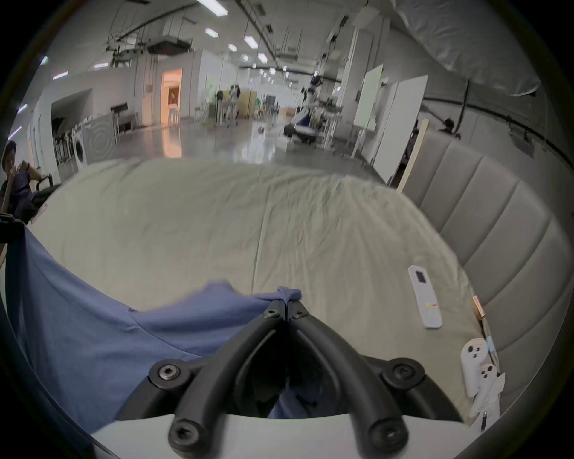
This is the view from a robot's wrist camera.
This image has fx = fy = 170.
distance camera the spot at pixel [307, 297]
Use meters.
Looks like 0.251 m.
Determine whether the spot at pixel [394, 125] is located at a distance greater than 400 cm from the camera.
No.
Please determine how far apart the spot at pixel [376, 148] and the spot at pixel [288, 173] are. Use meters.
They're about 2.914 m apart.
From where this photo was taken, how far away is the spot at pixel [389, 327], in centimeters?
That's 21.6 cm.
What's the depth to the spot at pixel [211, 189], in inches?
Roughly 17.7 in.
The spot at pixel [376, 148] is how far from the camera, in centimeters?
I'd say 264.4 cm.
